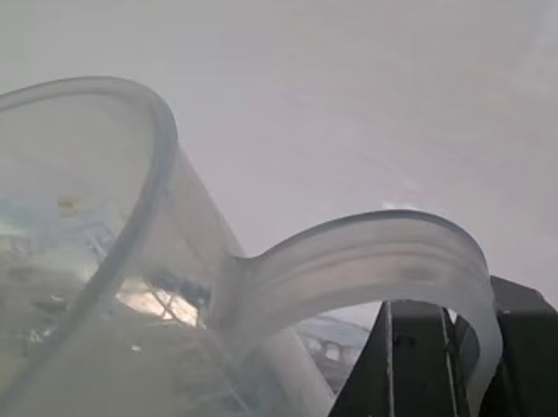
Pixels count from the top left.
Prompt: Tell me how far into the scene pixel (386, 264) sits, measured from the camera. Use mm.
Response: 79

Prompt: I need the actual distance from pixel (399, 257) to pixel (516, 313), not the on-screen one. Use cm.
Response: 1.5

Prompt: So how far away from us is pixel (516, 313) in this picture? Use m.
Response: 0.074

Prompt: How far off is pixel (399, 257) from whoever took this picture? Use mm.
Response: 79

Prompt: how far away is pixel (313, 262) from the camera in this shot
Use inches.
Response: 3.2

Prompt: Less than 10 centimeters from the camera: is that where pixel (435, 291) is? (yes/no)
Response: Yes.

